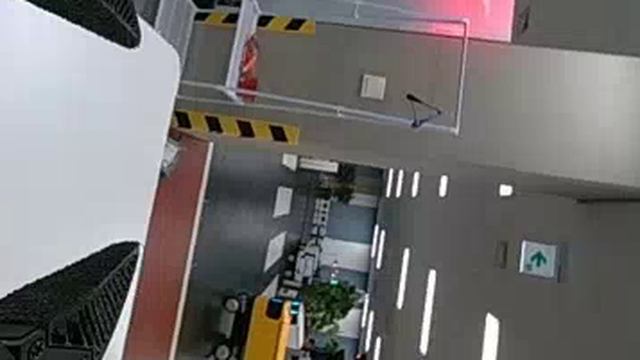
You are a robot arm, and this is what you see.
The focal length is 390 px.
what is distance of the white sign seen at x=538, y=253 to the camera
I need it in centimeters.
274

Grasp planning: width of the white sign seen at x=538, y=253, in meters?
0.25

